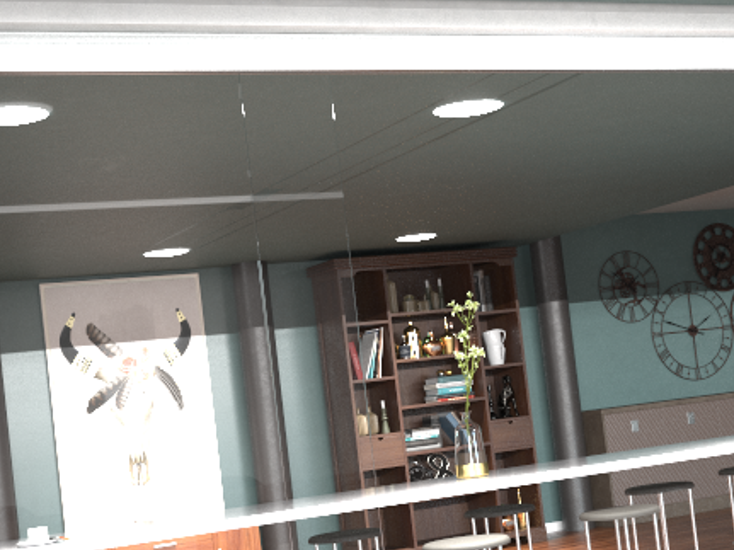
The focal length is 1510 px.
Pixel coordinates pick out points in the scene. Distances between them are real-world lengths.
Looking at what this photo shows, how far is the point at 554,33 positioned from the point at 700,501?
7214 millimetres

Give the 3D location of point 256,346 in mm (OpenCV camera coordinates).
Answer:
(-264, 172, 3644)

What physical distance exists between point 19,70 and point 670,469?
7872 mm

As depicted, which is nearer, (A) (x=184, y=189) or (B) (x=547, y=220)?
(A) (x=184, y=189)

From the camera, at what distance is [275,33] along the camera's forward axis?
374 cm

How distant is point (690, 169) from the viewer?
757 centimetres

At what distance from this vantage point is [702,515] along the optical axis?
1043 centimetres

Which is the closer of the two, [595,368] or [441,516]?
[441,516]

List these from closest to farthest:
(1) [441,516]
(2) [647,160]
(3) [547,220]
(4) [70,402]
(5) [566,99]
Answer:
1. (4) [70,402]
2. (5) [566,99]
3. (2) [647,160]
4. (3) [547,220]
5. (1) [441,516]

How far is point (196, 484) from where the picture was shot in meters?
3.54

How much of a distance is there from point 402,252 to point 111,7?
22.2ft

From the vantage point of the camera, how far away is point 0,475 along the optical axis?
11.0 ft

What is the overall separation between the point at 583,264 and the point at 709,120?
4.86 m

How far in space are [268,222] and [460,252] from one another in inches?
248

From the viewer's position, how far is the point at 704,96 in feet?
18.3

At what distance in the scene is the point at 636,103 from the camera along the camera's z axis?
5564 millimetres

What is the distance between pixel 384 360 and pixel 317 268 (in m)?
6.09

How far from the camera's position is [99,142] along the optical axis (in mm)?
3553

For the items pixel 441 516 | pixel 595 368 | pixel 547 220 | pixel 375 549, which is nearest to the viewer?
pixel 375 549

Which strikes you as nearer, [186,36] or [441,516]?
[186,36]

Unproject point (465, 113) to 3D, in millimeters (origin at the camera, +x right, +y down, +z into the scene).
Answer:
(349, -568, 5321)

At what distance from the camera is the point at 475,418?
395 inches

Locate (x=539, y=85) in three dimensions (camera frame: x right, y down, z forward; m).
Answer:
(0.58, -0.63, 5.06)
